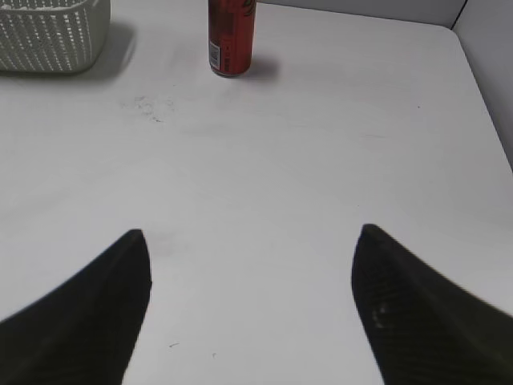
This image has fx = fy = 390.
The sideways and vertical offset from the gripper's axis to the basket at (50, 33) is 20.5 cm to the left and 3.9 cm up.
The along-axis distance from the fingertips to the basket at (50, 33) works out to 34.5 cm.
